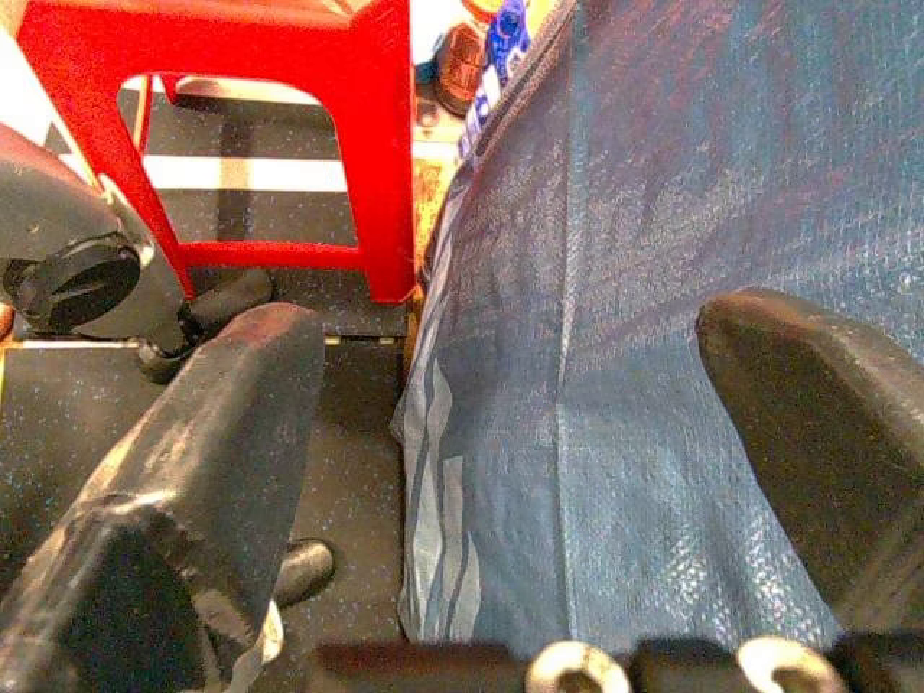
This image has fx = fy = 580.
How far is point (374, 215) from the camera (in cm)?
59.8
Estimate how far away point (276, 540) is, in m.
0.07
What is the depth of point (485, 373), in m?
0.38
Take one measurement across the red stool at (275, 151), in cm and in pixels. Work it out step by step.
True span ≈ 27.1 cm
Opposite edges: (83, 151), (410, 151)
Span in the image = 410 - 83 = 327 px
